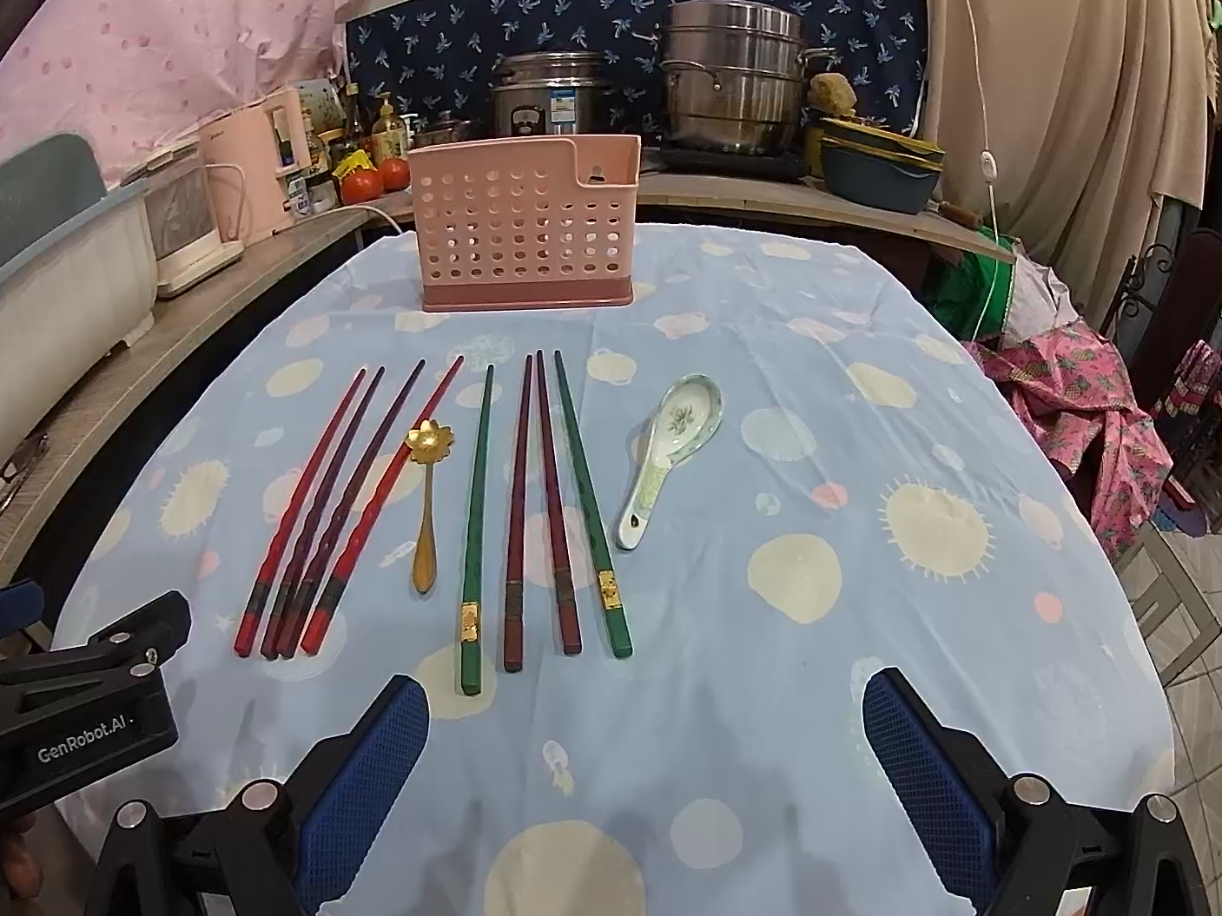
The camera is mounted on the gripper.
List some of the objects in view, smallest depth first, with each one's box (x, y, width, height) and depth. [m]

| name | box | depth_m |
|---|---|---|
| red chopstick | [234, 366, 132, 291] | 0.193 |
| green chopstick | [459, 366, 35, 330] | 0.200 |
| red chopstick | [278, 359, 148, 299] | 0.204 |
| red chopstick | [503, 355, 29, 317] | 0.205 |
| red chopstick | [301, 356, 163, 299] | 0.206 |
| green chopstick | [554, 351, 79, 308] | 0.210 |
| red chopstick | [261, 366, 124, 294] | 0.223 |
| red chopstick | [535, 351, 48, 305] | 0.223 |
| gold spoon | [406, 420, 48, 174] | 0.282 |
| white ceramic spoon | [618, 375, 105, 175] | 0.310 |
| pink plastic basket | [408, 135, 232, 175] | 0.368 |
| red tomato | [340, 168, 44, 37] | 0.740 |
| silver rice cooker | [492, 51, 119, 86] | 0.767 |
| red tomato | [380, 157, 31, 36] | 0.815 |

